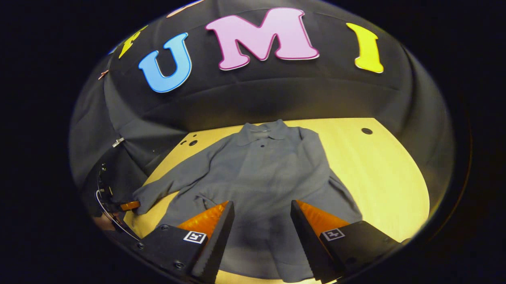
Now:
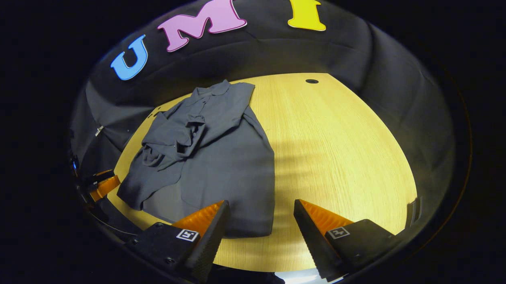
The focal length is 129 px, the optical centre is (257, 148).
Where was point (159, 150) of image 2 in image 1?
hidden
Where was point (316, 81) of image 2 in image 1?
[371, 131]
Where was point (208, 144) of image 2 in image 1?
hidden
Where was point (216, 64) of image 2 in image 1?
[275, 99]
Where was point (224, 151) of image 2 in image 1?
hidden
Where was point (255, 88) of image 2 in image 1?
[318, 134]
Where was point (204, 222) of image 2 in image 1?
on the gripper
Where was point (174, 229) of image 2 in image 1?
on the gripper
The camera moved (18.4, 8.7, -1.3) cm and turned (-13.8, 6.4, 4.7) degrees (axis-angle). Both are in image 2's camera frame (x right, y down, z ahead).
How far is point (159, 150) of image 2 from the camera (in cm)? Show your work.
Same point in image 1: hidden, so can't triangulate
Depth by eye ≈ 28.7 cm
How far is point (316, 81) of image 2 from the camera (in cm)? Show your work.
Same point in image 1: (371, 131)
Lens distortion: too large to triangulate
Depth by eye ≈ 43.1 cm
